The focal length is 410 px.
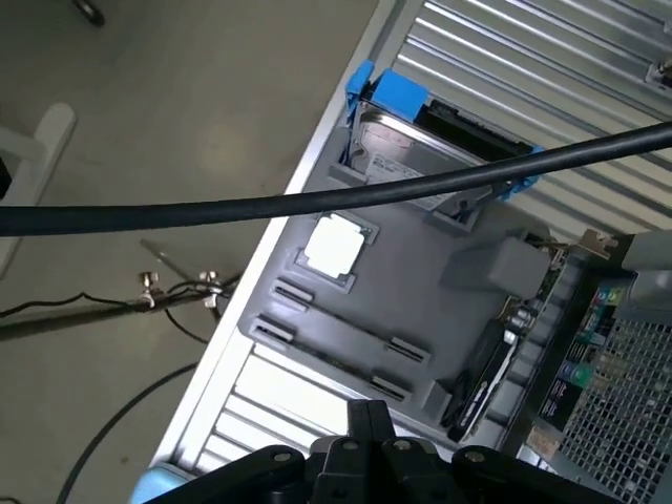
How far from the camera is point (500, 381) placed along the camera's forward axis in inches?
11.32

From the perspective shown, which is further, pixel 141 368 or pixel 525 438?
pixel 141 368

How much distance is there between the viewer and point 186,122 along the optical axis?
4.185 feet

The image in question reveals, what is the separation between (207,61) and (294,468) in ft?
4.647

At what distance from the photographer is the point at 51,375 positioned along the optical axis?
4.092 feet

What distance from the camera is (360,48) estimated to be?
0.385m

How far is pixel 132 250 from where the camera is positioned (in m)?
1.253

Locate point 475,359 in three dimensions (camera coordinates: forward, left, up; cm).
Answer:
(31.8, -10.8, -7.9)

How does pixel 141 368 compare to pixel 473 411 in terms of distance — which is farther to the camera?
pixel 141 368

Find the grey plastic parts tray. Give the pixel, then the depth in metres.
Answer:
(441, 235), 0.368 metres

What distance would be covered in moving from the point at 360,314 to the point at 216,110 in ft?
3.648

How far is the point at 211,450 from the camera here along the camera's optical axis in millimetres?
368

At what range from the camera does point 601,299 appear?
0.344 metres

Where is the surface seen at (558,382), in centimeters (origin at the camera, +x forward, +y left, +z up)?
(34.5, -18.8, -10.6)

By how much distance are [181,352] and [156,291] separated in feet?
2.448

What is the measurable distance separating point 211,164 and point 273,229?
98.1 centimetres

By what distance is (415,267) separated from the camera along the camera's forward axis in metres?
0.367

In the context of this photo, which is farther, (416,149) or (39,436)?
(39,436)

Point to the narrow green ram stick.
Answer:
[331,359]
